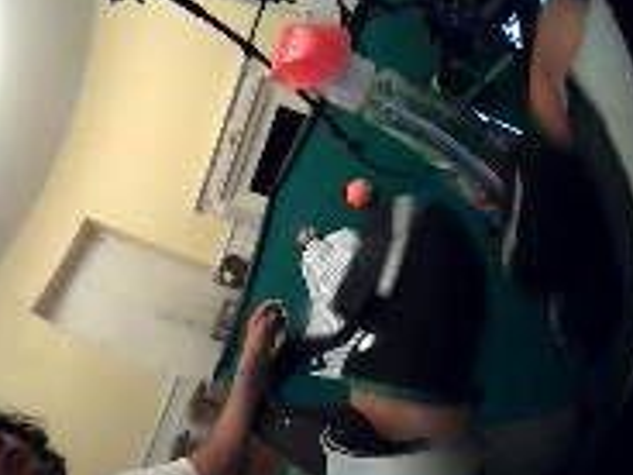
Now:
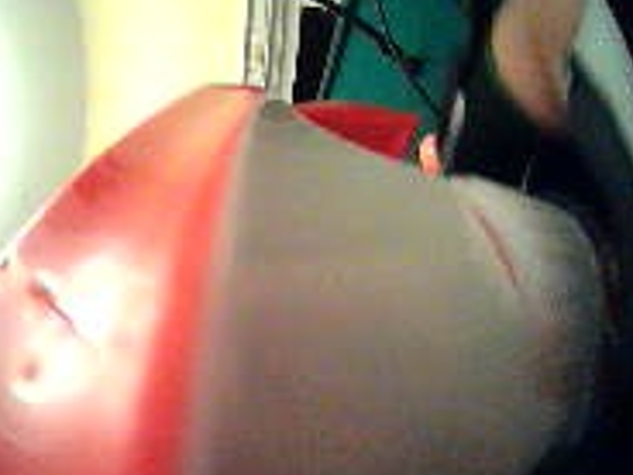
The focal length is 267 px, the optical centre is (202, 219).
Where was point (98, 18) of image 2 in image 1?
[102, 64]
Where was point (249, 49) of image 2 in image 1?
[225, 129]
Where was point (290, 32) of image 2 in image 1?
[264, 123]
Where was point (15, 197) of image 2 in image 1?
out of view
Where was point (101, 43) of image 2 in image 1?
[97, 87]
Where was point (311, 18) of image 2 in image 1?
[284, 116]
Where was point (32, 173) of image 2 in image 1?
out of view
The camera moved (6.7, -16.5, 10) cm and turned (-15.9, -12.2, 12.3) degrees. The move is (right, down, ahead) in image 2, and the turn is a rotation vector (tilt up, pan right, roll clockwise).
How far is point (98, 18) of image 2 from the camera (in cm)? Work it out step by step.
Same point in image 1: (102, 64)
Lens distortion: too large to triangulate
Depth by eye ≈ 292.4 cm
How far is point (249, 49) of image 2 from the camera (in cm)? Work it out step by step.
Same point in image 1: (225, 129)
Lens distortion: too large to triangulate
Depth by eye ≈ 263.6 cm
